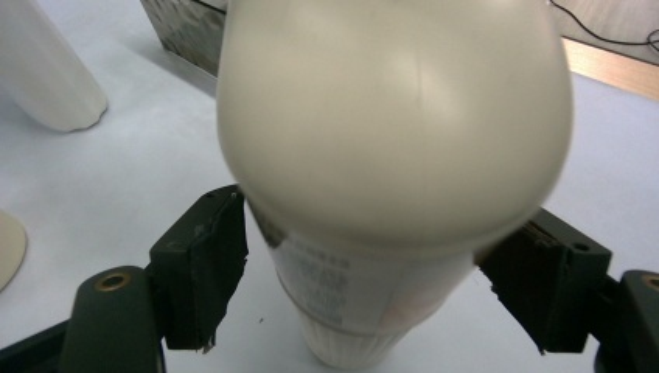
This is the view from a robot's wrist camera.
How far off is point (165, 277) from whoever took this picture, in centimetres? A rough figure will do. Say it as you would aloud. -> seven centimetres
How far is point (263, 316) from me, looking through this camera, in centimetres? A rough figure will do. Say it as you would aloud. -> nineteen centimetres
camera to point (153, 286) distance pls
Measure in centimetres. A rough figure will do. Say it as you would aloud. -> seven centimetres
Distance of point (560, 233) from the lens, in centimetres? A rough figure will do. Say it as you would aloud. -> seven centimetres
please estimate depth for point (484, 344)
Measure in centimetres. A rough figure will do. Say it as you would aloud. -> eighteen centimetres
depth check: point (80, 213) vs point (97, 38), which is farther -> point (97, 38)
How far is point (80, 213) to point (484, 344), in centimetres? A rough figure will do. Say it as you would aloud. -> twenty-seven centimetres
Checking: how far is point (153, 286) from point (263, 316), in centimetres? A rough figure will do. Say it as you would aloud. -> fourteen centimetres
